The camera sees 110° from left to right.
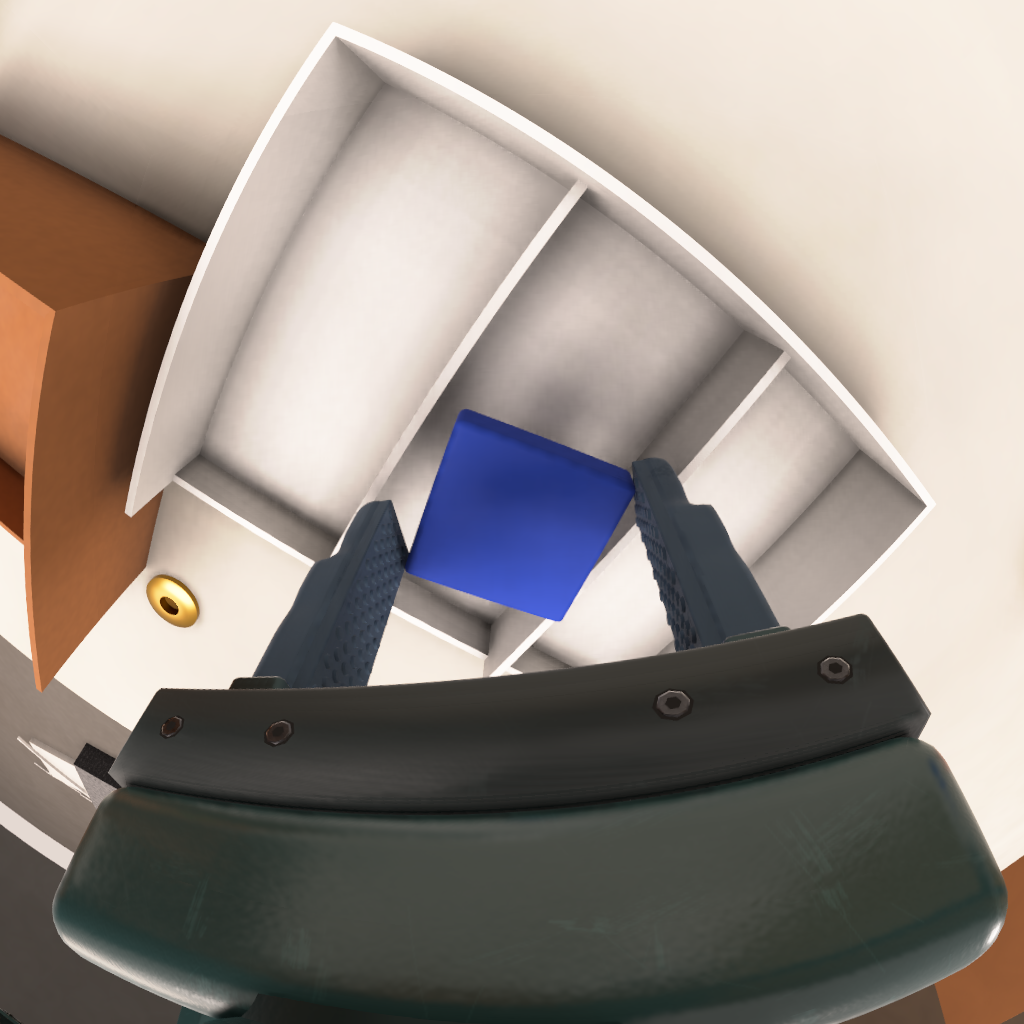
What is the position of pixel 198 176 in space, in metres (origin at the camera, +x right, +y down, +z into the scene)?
(-0.110, -0.118, 0.139)

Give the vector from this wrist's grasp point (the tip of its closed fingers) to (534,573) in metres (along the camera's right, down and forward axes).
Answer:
(0.006, 0.018, -0.004)

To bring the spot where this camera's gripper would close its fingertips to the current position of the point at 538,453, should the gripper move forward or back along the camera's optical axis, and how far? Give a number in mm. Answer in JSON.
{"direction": "back", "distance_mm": 21}

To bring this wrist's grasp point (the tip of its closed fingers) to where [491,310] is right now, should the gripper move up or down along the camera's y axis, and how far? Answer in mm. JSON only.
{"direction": "up", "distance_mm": 52}

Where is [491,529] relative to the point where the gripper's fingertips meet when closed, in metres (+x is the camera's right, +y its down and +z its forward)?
(-0.006, 0.005, -0.010)

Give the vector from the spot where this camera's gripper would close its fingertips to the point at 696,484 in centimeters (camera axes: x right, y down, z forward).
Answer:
(6.8, -1.0, 3.6)

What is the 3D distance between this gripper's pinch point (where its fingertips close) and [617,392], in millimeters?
57

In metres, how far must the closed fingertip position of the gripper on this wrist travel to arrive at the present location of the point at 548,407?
0.044

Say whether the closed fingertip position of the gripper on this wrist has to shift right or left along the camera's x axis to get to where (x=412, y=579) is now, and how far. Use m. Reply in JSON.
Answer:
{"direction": "left", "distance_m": 0.041}

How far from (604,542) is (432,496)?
48 mm

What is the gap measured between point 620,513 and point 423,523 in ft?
0.173

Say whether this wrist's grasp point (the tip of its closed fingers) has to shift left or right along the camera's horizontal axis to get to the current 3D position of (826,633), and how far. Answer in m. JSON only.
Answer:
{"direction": "right", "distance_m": 0.040}

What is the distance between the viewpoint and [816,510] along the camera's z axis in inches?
7.34

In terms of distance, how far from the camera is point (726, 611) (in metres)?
0.084

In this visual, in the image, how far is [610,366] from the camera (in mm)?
169

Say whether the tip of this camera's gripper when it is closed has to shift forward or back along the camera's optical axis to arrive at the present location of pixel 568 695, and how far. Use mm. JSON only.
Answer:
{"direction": "back", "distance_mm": 92}

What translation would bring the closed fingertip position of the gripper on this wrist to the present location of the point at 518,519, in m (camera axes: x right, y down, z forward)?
(0.001, 0.003, -0.012)

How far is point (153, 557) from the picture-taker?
21.9 centimetres

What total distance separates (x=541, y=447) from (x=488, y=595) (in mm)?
47

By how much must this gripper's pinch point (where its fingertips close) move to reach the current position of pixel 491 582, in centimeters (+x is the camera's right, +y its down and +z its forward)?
(-0.7, 2.1, -0.2)
